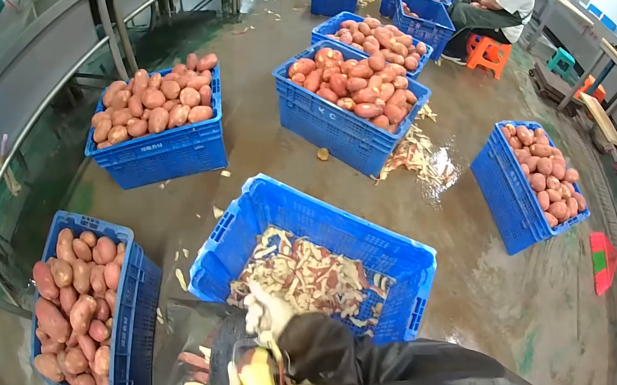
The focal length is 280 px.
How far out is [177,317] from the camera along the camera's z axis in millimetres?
488

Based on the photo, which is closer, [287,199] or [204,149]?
[287,199]

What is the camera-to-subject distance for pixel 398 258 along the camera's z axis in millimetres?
825

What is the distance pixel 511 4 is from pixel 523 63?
1124mm

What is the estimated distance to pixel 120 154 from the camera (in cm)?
87.6

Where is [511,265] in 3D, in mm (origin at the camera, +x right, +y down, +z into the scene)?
(893, 346, 995)

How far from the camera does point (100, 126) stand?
2.623ft

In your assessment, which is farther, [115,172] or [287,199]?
[115,172]

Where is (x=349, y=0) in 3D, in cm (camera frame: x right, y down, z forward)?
(25.5, -141.8, 172.4)

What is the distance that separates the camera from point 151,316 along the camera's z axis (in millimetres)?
804

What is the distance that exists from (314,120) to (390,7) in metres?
1.579

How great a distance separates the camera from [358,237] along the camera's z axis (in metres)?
0.829

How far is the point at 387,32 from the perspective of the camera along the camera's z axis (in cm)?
119.1

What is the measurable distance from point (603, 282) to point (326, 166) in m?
1.680

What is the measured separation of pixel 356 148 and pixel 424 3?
174.0 centimetres

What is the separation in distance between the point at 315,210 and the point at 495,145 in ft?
2.858

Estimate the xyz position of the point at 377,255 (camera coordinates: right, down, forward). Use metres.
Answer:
(0.217, 0.202, 0.866)

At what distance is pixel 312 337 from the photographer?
1.353 feet

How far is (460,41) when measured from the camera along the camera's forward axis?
1.633m

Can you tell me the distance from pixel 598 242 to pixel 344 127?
167.5 centimetres
